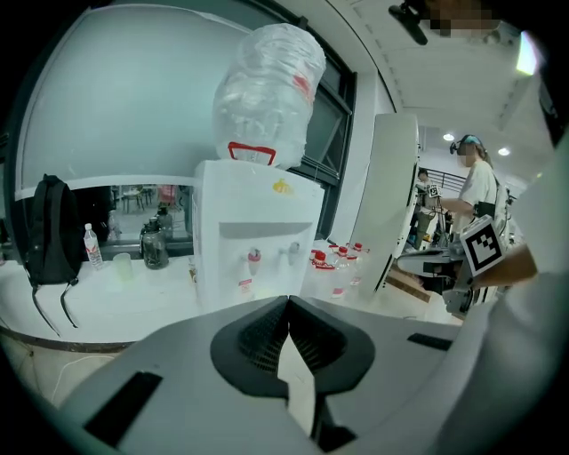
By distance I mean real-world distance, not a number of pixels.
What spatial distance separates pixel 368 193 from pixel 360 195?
8.0 centimetres

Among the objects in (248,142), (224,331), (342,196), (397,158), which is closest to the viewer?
(224,331)

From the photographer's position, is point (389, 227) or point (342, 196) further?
point (342, 196)

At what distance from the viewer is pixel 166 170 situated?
543mm

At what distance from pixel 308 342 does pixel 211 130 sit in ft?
3.113

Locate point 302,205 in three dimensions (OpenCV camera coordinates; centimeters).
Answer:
(3.8, -5.0, 31.0)

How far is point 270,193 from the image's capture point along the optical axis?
24.4 cm

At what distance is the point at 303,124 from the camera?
0.959 feet

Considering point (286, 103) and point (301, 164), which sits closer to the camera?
point (286, 103)

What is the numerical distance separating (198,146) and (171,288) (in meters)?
0.727

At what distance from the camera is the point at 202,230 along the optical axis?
7.47 inches

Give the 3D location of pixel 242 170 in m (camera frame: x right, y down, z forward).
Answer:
(-0.071, -0.092, 0.200)

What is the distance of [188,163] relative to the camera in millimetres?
604

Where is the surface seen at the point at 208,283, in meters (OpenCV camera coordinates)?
(-0.144, 0.105, 0.218)

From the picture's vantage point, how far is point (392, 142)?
0.930m

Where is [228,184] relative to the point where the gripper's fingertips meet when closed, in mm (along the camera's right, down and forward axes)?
(-98, -120, 83)

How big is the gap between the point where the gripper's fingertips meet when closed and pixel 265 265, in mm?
242

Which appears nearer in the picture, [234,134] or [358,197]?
[234,134]

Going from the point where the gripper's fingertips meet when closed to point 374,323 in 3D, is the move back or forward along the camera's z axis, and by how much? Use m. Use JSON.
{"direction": "back", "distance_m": 0.053}

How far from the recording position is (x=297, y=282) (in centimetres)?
41.9

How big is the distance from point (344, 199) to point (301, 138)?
118.2cm

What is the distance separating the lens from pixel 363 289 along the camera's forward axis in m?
1.194

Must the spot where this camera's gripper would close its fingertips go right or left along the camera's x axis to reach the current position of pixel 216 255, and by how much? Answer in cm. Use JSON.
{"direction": "left", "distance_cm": 13.0}

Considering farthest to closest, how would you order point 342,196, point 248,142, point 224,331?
point 342,196 → point 248,142 → point 224,331

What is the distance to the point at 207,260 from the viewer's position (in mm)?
208

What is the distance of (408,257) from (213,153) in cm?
94.6

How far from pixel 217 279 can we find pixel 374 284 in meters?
1.411
